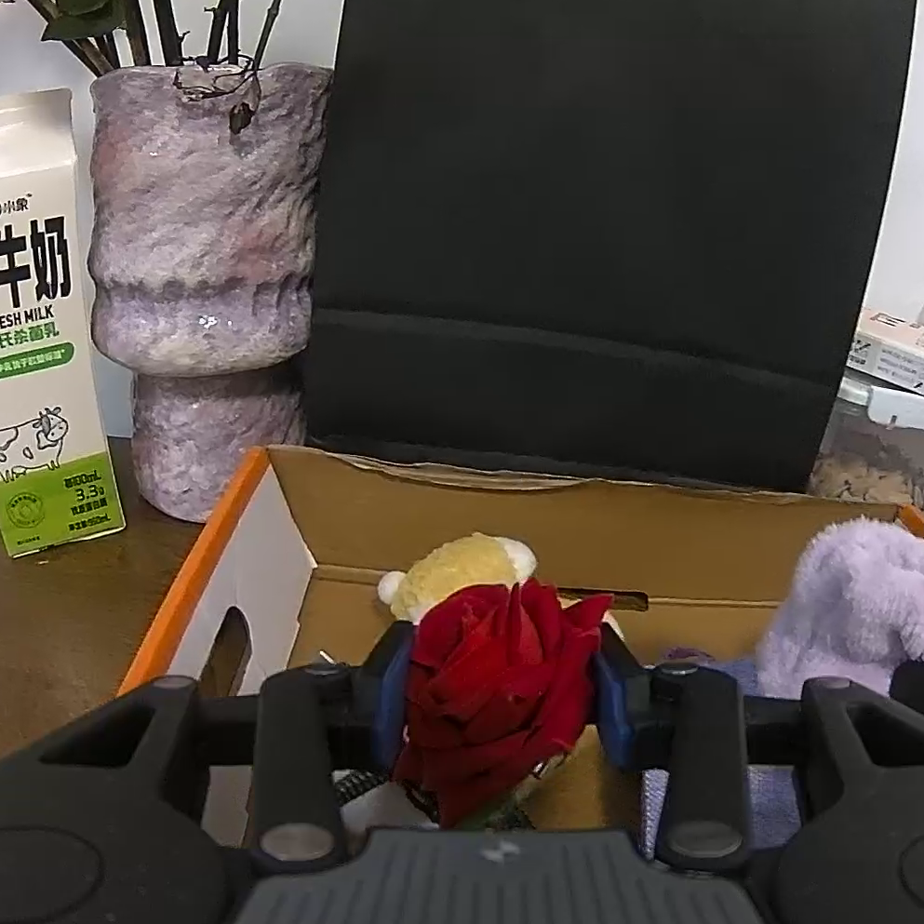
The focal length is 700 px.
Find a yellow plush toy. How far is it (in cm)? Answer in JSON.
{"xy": [477, 559], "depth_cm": 27.0}
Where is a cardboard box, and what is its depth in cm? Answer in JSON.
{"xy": [291, 555], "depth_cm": 30.9}
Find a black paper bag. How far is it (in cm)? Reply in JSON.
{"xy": [607, 164], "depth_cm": 27.3}
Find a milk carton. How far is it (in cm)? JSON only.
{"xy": [6, 168], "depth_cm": 23.1}
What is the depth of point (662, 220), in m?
0.282
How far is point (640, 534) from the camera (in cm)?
32.6
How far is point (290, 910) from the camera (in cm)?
4.8
